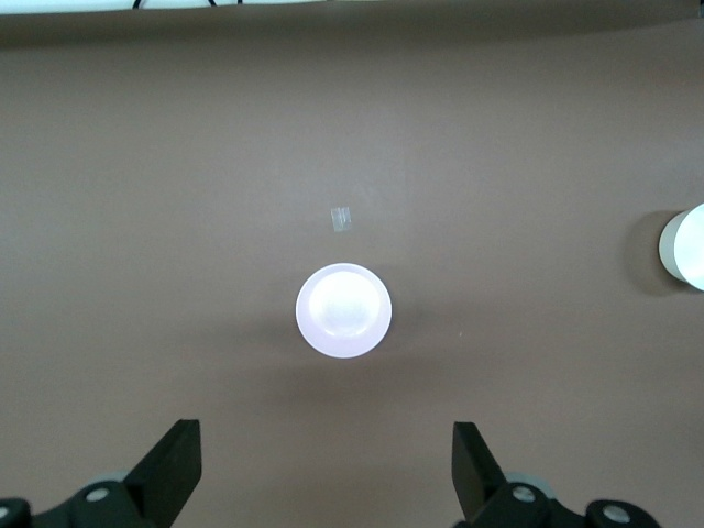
depth to the white bowl at (688,248): 54.1cm
camera range to the point at (325,283): 57.3cm
the point at (598,201) depth estimate: 57.1cm
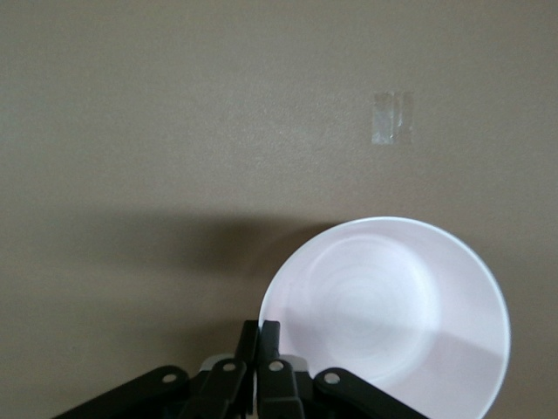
depth to the pink bowl at (388,309): 19.4cm
camera range to the point at (143,209): 18.6cm
the point at (33,103) depth estimate: 17.8cm
